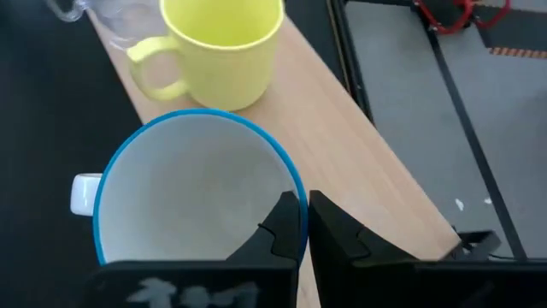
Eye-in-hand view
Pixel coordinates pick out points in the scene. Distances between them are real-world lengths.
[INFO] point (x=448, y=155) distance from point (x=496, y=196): 30.5 cm.
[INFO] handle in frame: Yes.
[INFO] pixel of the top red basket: Not found.
